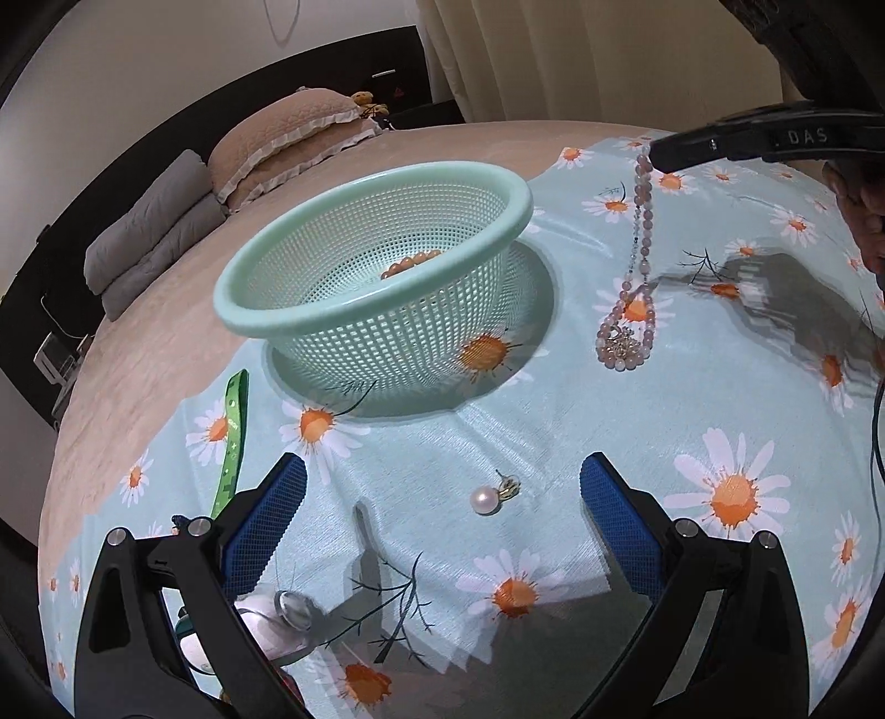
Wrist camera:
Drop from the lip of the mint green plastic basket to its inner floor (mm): 68 mm
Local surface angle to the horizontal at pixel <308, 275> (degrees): 75 deg
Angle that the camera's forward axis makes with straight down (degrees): 46 deg
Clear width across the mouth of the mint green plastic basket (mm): 197 mm
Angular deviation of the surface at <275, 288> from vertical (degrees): 7 deg
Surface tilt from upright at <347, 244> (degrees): 14 deg
